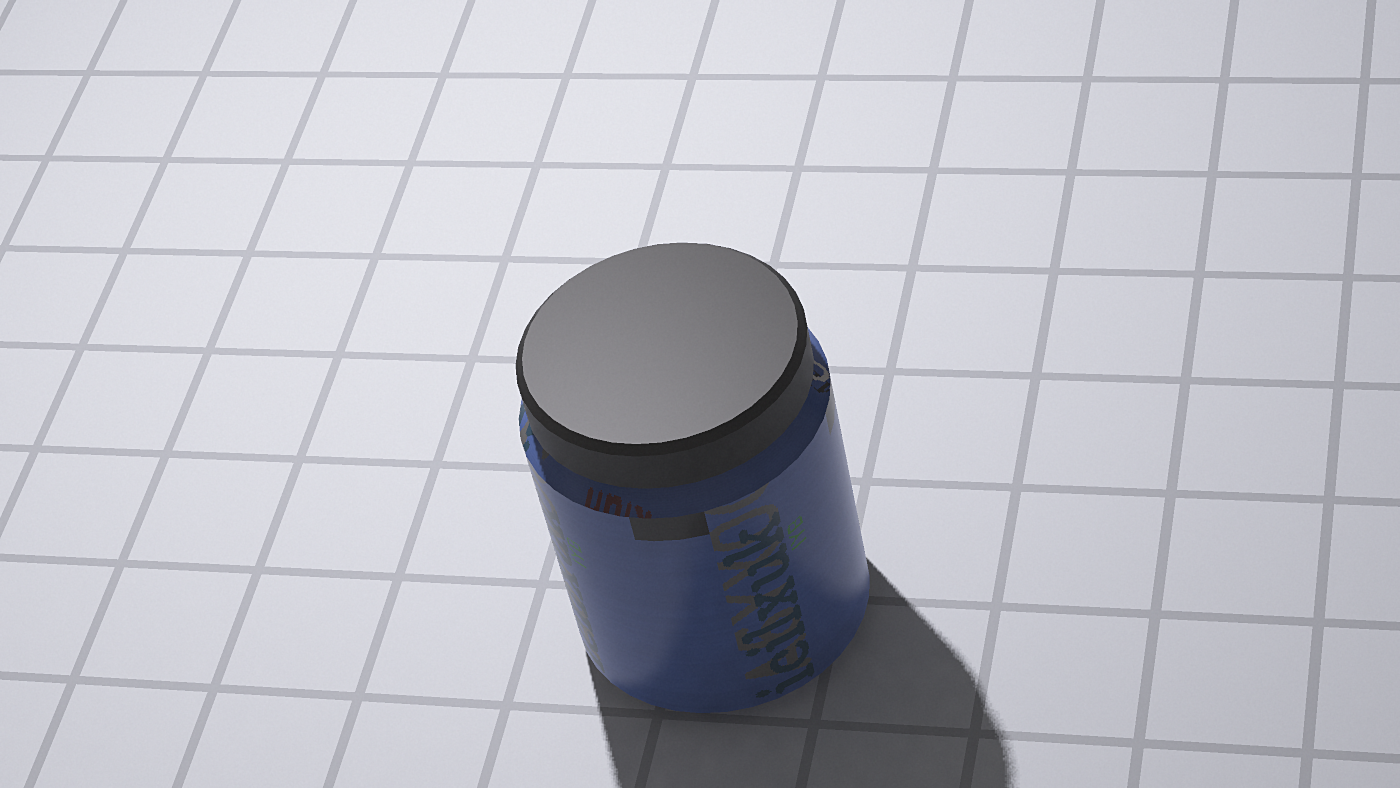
The depth at the jar located at (x=693, y=476) is 71.5 centimetres.
Straight-line distance, the surface at (x=718, y=707) to the surface at (x=327, y=35): 31.6 centimetres.
Of the surface at (x=658, y=432) and the surface at (x=1364, y=113), the one in front from the camera's view is the surface at (x=658, y=432).
